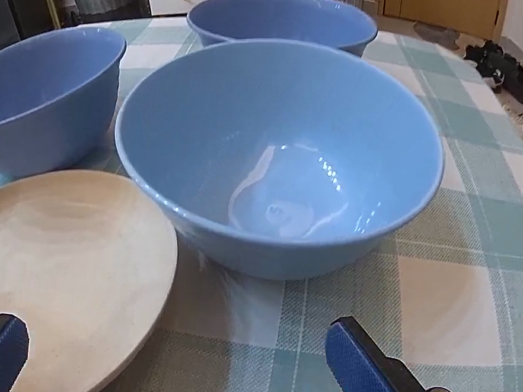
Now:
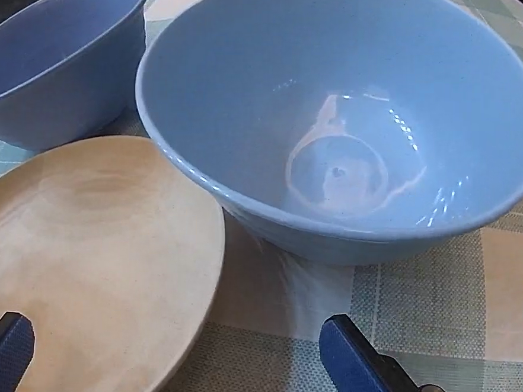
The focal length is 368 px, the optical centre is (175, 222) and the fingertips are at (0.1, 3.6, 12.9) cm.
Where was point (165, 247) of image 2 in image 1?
[125, 265]
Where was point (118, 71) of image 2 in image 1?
[94, 114]
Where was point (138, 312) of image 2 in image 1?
[98, 317]
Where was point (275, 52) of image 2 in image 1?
[229, 109]
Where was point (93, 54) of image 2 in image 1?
[75, 98]
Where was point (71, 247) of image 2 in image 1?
[42, 262]
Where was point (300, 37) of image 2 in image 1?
[251, 96]
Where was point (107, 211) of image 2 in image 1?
[76, 233]
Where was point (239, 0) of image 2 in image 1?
[206, 62]
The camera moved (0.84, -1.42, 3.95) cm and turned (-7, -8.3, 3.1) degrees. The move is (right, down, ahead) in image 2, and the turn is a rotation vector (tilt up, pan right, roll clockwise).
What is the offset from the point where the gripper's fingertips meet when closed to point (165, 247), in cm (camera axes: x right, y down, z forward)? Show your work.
Match in image 1: (125, 265)
Lens distortion: small
With the camera's turn undone = (125, 265) rotated by (7, 8.3, -3.1) degrees = (180, 221)
Disparity in y = 221 - 247 = -26 px
Pixels from centre = 221 - 222 = -1 px
Depth = (focal length * move down - pixels from centre * move ahead) / disparity = (368 * (-1.42) - (-1) * 3.95) / (-26) = (-522.56 - (-3.95)) / (-26) = -518.61 / (-26) = 19.9 cm
Right of the camera = (x - centre x) * depth / focal length = (165 - 175) * 19.9 / 368 = -0.5 cm
Down from the camera = (y - centre y) * depth / focal length = (247 - 222) * 19.9 / 368 = 1.4 cm
Offset = (right, down, depth) - fingertips = (-0.5, 1.4, 19.9) - (0.1, 3.6, 12.9) = (-0.6, -2.2, 7.0) cm
Between the fingers? no
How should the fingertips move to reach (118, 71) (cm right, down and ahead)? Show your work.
Match in image 1: (94, 114)
Lens distortion: too large to triangulate
Depth by eye ~ 22.1 cm
Right of the camera ~ -3.6 cm
Down from the camera ~ -9.7 cm
Offset = (right, down, depth) - fingertips = (-3.6, -9.7, 22.1) - (0.1, 3.6, 12.9) = (-3.7, -13.3, 9.2) cm
Between the fingers? no
